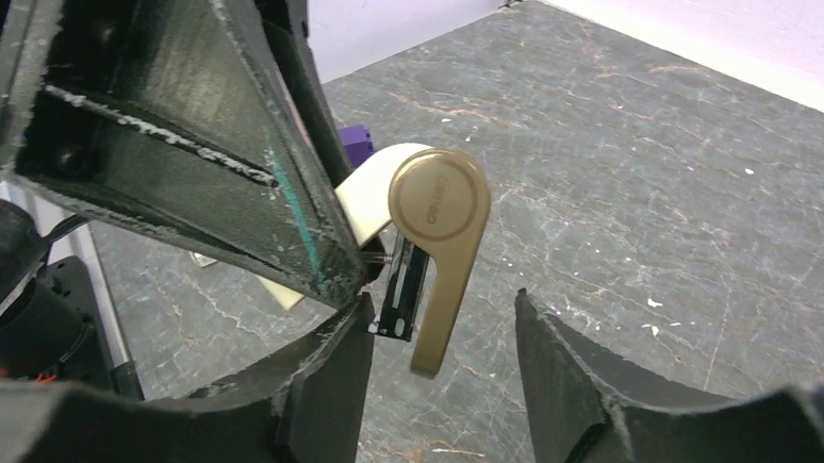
Q1. How far apart are the fingertips and the purple-and-red block? Round it. Write numbers in words.
A1. thirty-eight centimetres

